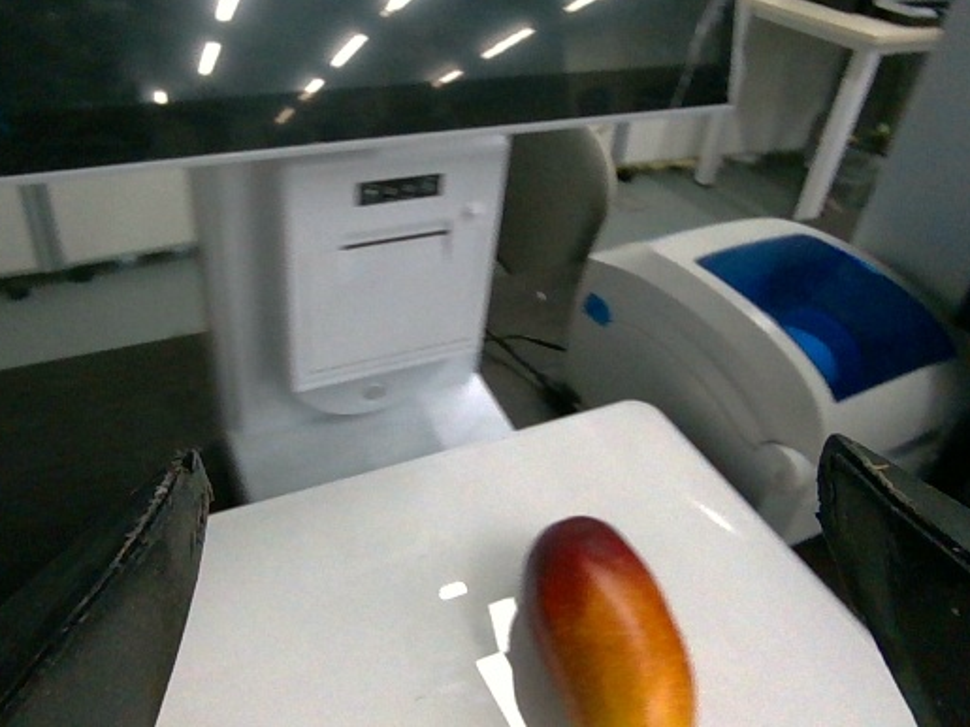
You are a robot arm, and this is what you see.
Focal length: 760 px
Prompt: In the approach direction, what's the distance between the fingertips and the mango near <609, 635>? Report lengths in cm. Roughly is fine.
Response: 12 centimeters

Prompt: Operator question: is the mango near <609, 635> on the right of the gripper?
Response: yes

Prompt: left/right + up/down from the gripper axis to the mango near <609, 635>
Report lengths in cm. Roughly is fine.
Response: 6 centimeters right, 21 centimeters down

